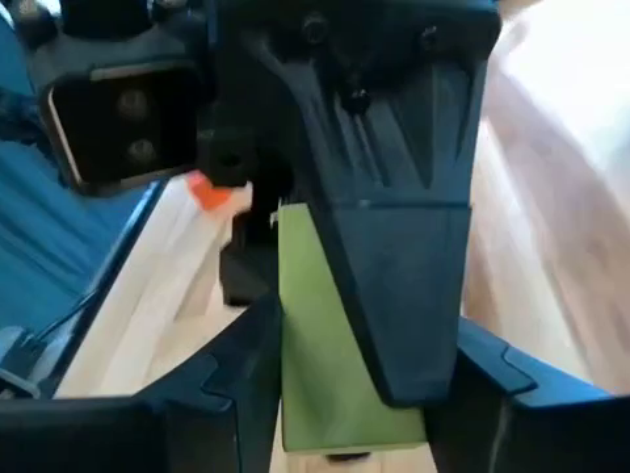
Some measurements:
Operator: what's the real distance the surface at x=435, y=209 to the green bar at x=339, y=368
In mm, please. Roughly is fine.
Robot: About 38 millimetres apart.
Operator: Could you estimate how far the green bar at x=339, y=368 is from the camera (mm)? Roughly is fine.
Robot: Around 90 millimetres.
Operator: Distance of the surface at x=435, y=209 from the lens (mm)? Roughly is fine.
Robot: About 79 millimetres from the camera.
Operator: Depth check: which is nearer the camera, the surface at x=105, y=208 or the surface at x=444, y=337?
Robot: Going with the surface at x=444, y=337.
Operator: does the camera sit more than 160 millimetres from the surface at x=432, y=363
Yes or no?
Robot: no
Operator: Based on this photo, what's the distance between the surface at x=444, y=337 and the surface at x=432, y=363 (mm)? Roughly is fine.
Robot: Somewhere around 5 millimetres.
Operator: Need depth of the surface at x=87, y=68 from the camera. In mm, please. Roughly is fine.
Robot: Looks like 110 millimetres.
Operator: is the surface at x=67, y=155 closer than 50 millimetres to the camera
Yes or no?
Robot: no
